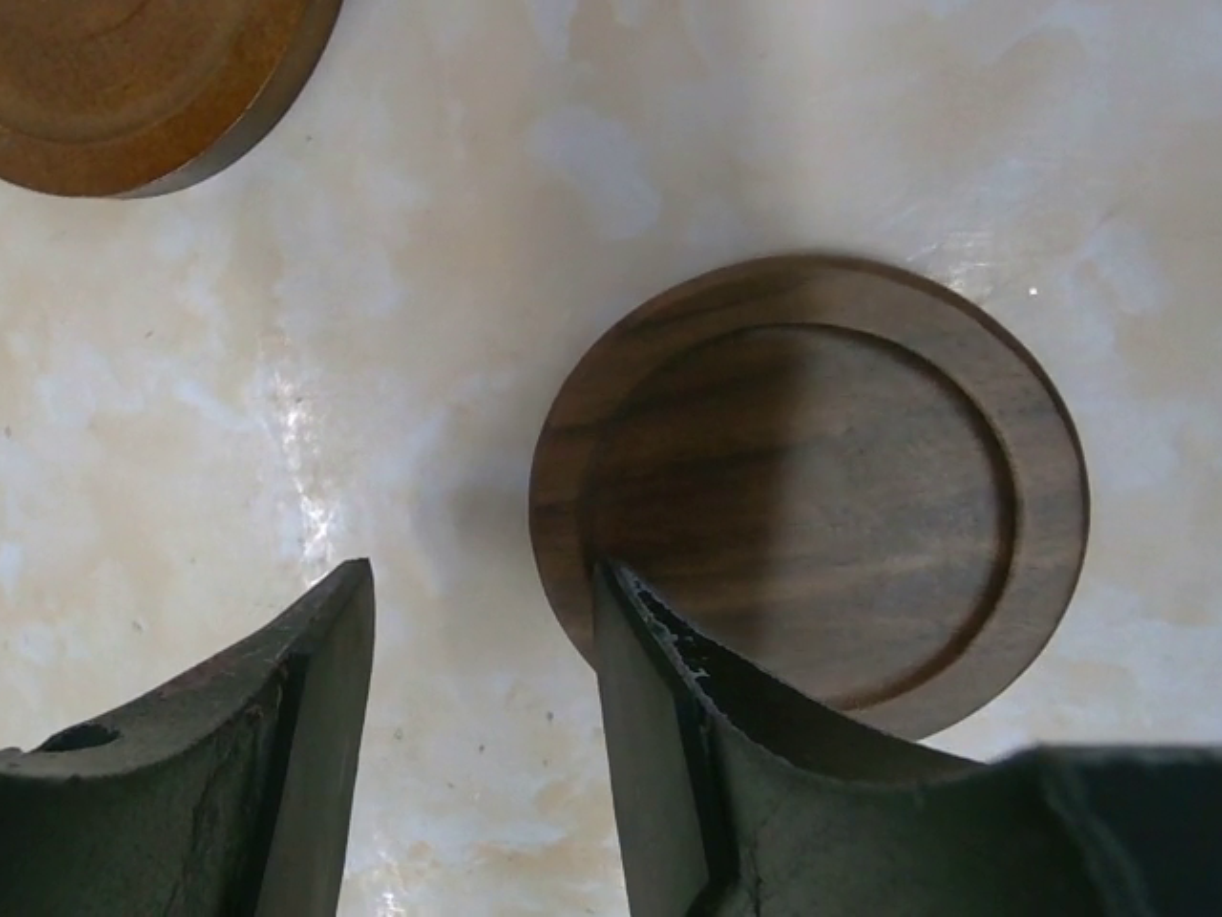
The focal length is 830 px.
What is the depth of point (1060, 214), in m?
0.122
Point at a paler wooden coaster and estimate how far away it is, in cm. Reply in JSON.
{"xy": [810, 453], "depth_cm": 13.5}
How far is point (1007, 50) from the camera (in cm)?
11.8
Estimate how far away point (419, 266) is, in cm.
15.2
